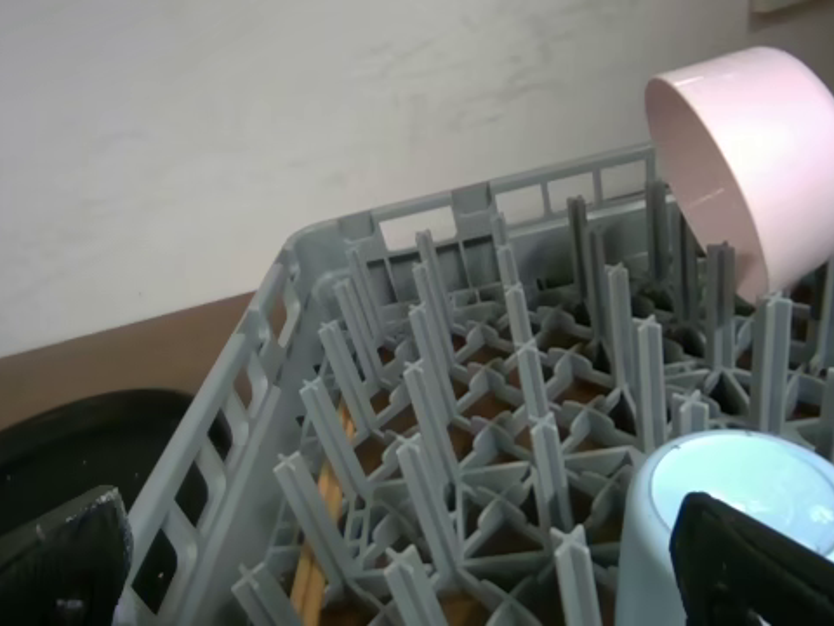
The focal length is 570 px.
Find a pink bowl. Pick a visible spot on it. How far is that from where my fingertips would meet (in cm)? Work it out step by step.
Where the fingertips would meet: at (391, 518), depth ≈ 9.5 cm
Pink bowl: at (754, 166), depth ≈ 22.0 cm
Forward = object depth - fingertip depth = 22.0 - 9.5 = 12.5 cm
Right of the fingertips ≈ 14.2 cm
Down from the fingertips ≈ -9.2 cm
Distance = sqrt(forward^2 + right^2 + down^2) = sqrt(12.5^2 + 14.2^2 + (-9.2)^2) = 21.0 cm
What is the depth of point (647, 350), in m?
0.254
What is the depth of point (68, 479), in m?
0.427
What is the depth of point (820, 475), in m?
0.145
